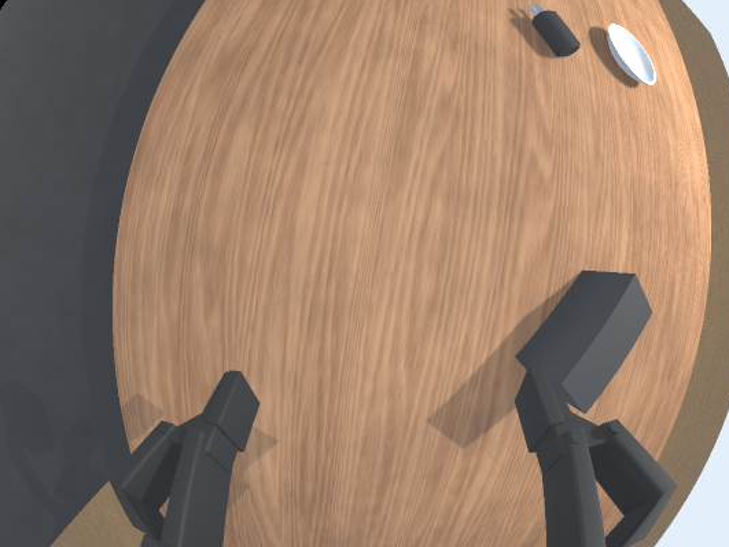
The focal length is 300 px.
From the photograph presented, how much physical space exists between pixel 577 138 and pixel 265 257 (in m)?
0.26

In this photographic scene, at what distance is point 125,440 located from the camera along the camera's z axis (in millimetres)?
366

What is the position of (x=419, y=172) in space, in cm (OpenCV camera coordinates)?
(3.4, -6.4, 17.9)

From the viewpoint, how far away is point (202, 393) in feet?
0.58

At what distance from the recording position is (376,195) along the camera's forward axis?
0.584ft

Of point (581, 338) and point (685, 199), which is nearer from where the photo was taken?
point (581, 338)

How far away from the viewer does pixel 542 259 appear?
18.6cm

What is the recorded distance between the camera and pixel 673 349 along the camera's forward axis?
0.20 meters

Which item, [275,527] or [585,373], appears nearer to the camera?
[585,373]

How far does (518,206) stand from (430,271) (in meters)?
0.08

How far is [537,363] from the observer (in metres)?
0.16

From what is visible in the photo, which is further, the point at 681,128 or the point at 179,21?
the point at 179,21

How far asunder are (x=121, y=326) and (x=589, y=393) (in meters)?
0.33

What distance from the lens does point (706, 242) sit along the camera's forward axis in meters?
0.20

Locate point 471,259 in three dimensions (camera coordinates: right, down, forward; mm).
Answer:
(69, -10, 183)

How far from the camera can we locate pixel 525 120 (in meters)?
0.18

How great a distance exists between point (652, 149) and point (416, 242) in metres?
0.29
